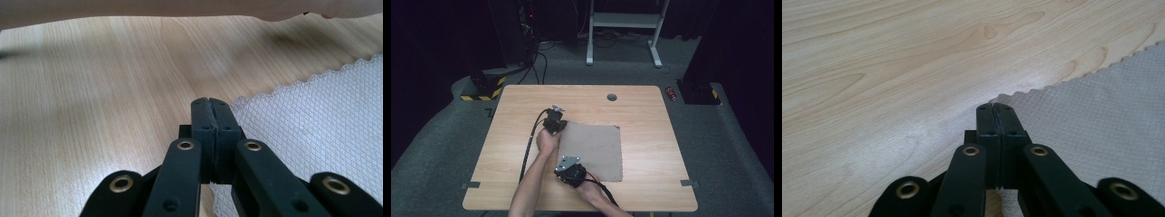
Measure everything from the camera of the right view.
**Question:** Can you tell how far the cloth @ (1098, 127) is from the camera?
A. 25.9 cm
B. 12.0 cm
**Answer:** B

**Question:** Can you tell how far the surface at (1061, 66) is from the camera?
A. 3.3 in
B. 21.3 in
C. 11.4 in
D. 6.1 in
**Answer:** D

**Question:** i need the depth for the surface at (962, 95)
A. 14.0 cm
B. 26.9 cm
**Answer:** A

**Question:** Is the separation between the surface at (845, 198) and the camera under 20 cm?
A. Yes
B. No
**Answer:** A

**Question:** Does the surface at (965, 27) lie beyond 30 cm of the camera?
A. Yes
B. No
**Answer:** B

